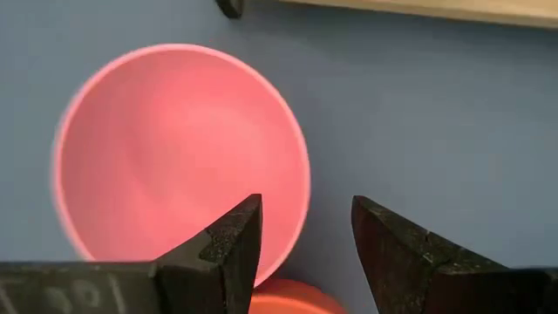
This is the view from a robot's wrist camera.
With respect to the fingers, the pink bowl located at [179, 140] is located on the left.
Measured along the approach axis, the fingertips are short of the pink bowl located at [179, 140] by 5in.
